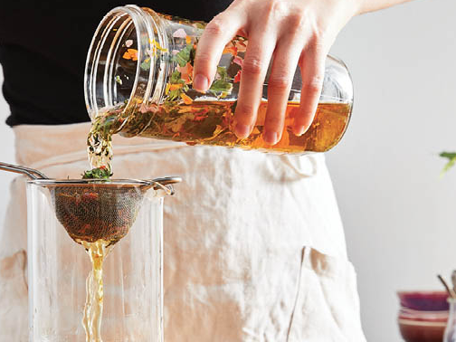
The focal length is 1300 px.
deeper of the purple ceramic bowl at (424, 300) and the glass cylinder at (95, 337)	The purple ceramic bowl
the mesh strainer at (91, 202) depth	0.850 m
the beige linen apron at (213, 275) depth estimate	1.154 m
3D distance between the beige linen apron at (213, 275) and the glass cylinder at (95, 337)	0.317 m
